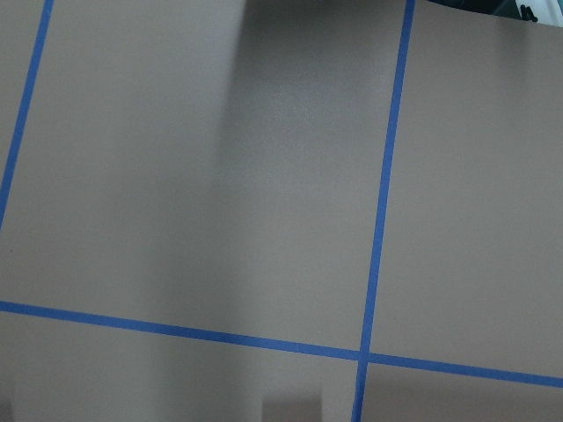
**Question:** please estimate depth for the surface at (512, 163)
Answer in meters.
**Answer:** 0.453 m

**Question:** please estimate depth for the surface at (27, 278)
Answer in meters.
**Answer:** 0.422 m

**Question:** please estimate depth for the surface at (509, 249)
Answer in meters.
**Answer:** 0.443 m

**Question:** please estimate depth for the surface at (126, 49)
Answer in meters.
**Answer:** 0.451 m

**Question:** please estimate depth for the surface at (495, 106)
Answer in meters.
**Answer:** 0.459 m

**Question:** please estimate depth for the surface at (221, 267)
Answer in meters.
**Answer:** 0.430 m

